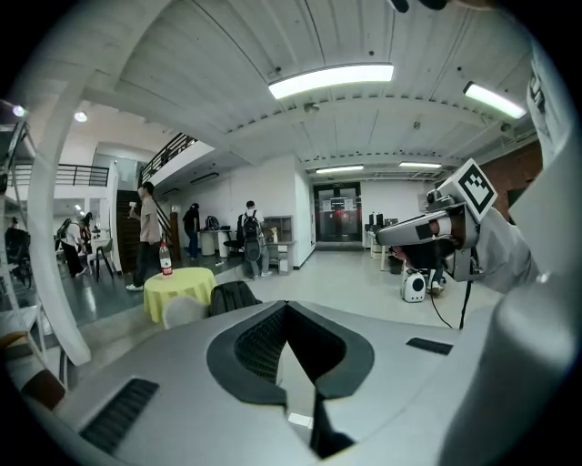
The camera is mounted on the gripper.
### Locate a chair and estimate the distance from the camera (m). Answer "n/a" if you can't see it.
x=180, y=310, 0.53 m

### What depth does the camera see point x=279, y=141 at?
approximately 2.57 m

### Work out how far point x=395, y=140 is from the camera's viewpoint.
approximately 2.22 m

